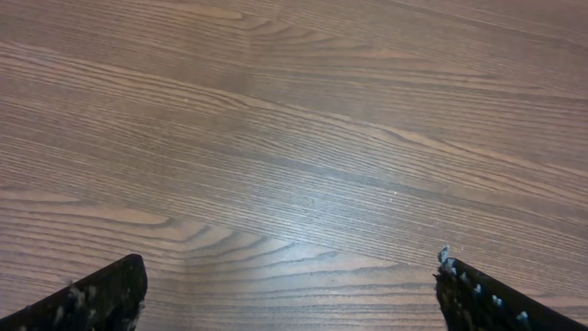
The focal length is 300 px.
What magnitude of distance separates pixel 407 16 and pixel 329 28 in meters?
0.126

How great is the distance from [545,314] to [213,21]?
0.436m

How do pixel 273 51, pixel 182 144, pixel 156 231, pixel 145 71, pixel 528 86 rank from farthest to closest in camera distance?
1. pixel 528 86
2. pixel 273 51
3. pixel 145 71
4. pixel 182 144
5. pixel 156 231

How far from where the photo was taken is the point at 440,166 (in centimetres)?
37.4

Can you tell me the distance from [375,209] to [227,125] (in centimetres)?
20.0

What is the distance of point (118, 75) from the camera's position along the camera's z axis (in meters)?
0.360

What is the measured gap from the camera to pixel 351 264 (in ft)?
1.069

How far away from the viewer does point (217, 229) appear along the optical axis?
32.0 centimetres

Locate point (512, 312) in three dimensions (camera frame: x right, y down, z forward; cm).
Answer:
(4.7, 3.2, 6.4)

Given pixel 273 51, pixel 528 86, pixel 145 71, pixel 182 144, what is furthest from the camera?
pixel 528 86

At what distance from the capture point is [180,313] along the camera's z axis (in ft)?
0.961

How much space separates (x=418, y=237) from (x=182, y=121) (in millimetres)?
306

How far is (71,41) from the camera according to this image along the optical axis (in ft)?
1.201

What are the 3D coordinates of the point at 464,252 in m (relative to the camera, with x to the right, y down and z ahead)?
(0.199, 0.101, 0.345)

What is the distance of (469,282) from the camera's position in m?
0.079

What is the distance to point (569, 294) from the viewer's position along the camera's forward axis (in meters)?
0.344

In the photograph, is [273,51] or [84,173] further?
[273,51]

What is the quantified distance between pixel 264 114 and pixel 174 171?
124mm

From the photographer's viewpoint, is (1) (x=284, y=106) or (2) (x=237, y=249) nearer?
(2) (x=237, y=249)

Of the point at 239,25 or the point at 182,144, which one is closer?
the point at 182,144

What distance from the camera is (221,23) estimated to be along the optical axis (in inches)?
15.76

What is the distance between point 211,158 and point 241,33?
0.586 feet

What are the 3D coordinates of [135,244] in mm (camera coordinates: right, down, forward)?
(-163, 82, 306)
